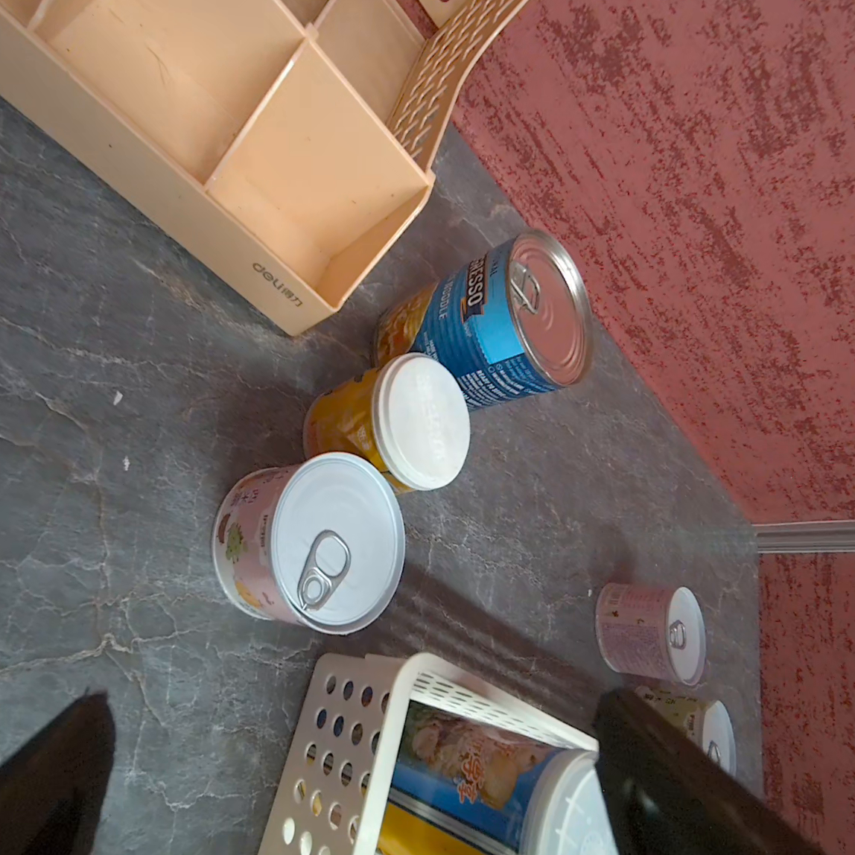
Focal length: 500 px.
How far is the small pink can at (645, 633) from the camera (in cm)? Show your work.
Actual span ≈ 9.5 cm
Edges: (597, 631), (705, 637)
Apparent span = sqrt((705 - 597)^2 + (637 - 631)^2) = 108 px
Depth = focal length * actual span / apparent span = 500 * 9.5 / 108 = 44.0 cm
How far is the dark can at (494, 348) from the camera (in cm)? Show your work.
Actual span ≈ 7.7 cm
Edges: (452, 274), (522, 396)
Apparent span = sqrt((522 - 452)^2 + (396 - 274)^2) = 141 px
Depth = focal length * actual span / apparent span = 500 * 7.7 / 141 = 27.3 cm
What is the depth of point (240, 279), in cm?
27.0
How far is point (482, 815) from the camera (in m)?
0.180
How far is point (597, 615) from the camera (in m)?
0.463
